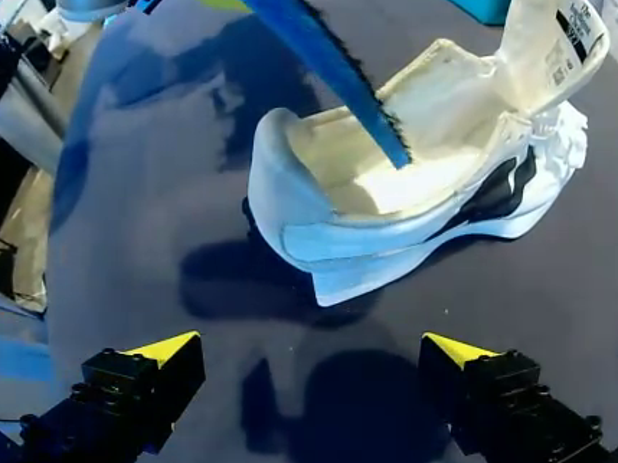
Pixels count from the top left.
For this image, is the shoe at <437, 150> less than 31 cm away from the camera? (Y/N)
Y.

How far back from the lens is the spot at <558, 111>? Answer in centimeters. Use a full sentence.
Relative to the camera, the spot at <558, 111> sits at a depth of 11.3 cm.

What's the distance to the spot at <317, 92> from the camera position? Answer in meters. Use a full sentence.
Seen from the camera, the spot at <317, 92> lies at a depth of 0.279 m.

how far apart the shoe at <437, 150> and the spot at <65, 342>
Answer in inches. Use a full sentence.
The distance separating the shoe at <437, 150> and the spot at <65, 342> is roughly 14.6 in.

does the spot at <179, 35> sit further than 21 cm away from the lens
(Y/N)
Y.

